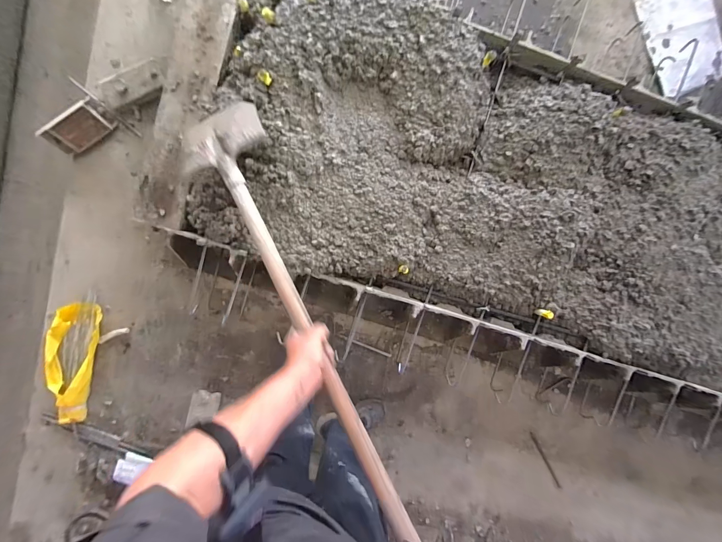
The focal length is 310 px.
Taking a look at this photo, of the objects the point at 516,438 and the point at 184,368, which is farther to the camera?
the point at 516,438

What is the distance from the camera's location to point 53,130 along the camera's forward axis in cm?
97.7

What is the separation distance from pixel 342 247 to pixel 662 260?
1070mm

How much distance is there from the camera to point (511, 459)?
1314mm

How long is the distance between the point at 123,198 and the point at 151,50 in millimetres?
519

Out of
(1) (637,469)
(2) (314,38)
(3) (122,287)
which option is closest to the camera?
(2) (314,38)

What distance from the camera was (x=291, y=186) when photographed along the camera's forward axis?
2.957 feet

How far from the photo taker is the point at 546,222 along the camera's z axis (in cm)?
97.3

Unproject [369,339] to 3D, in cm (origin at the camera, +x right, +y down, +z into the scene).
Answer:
(3.5, 27.2, 120.9)

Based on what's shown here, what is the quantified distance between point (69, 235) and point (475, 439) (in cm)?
174.2

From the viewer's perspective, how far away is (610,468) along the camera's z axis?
1.297 m

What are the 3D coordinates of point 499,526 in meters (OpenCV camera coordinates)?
(0.598, 1.107, 1.324)

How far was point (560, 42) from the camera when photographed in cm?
112.2

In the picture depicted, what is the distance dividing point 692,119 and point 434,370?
4.001 feet

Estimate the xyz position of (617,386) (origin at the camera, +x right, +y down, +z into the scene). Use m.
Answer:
(0.999, 0.452, 1.193)

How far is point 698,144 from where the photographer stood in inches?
39.30

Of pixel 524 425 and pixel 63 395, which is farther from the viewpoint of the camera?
pixel 524 425

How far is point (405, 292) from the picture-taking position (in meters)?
1.048

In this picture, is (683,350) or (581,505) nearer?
(683,350)

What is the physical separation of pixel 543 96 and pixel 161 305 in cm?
149.3

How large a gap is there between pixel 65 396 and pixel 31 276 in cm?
72.3

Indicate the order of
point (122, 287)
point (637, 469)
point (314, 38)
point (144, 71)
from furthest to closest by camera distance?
1. point (637, 469)
2. point (122, 287)
3. point (144, 71)
4. point (314, 38)

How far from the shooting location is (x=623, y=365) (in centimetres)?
108.5
